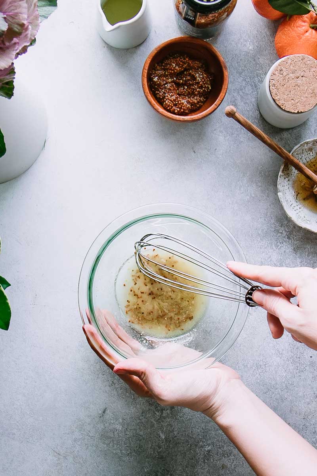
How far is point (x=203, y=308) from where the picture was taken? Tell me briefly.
Point (x=203, y=308) sits 0.719 m from the camera.
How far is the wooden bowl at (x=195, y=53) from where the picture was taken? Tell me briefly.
The wooden bowl at (x=195, y=53) sits 0.744 m from the camera.
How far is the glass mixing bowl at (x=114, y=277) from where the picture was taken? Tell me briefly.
The glass mixing bowl at (x=114, y=277) sits 0.731 m from the camera.
